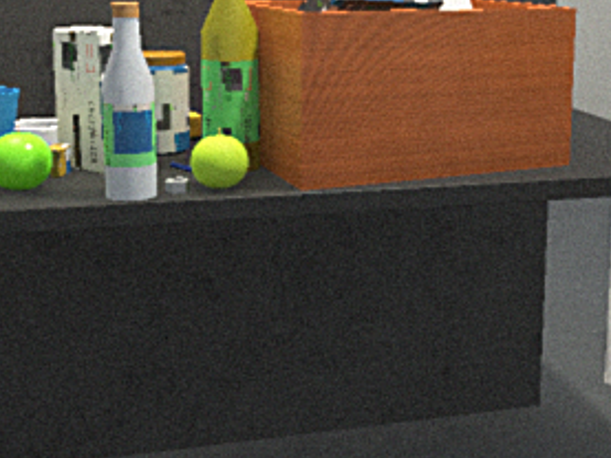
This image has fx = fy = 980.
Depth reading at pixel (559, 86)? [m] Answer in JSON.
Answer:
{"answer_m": 1.32}
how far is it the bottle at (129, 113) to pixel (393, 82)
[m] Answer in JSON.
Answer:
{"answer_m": 0.33}
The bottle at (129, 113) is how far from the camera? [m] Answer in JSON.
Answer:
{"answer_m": 1.15}
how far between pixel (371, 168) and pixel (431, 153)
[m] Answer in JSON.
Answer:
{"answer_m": 0.09}
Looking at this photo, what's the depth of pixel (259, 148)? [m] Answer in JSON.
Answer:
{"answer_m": 1.34}
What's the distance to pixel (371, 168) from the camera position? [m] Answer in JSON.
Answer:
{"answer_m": 1.25}
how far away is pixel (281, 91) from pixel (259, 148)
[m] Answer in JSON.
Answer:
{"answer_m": 0.11}
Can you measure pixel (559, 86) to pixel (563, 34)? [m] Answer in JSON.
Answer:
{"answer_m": 0.07}
